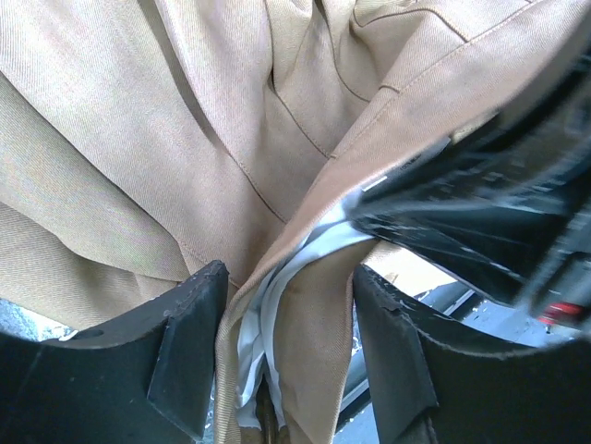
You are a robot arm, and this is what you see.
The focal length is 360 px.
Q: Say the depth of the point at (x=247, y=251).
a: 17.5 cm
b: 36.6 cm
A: a: 17.5 cm
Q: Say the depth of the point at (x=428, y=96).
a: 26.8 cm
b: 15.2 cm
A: b: 15.2 cm
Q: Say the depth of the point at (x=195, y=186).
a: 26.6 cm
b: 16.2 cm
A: b: 16.2 cm
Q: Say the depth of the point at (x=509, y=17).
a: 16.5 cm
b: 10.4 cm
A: a: 16.5 cm
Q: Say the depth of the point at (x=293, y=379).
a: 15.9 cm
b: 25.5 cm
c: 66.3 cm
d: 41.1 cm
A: a: 15.9 cm
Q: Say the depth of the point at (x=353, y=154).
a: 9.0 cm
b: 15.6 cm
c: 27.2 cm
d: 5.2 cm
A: b: 15.6 cm
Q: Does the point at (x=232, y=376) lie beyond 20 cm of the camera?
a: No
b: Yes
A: a: No
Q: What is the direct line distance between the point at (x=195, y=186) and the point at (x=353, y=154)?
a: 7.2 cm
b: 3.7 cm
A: a: 7.2 cm
